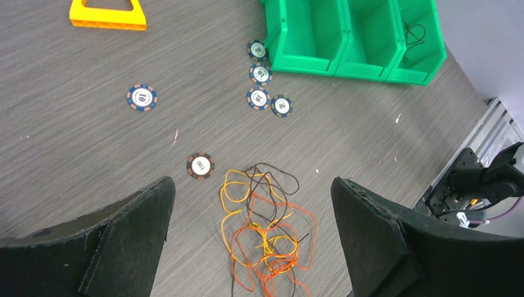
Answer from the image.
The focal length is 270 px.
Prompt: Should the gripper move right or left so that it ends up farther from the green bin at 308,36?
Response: Left

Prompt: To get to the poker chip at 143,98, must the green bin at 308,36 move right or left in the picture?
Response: Left

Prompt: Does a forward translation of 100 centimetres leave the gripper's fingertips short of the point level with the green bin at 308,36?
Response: No

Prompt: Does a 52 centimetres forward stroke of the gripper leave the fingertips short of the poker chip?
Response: No

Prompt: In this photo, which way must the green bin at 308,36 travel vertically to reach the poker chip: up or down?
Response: Down

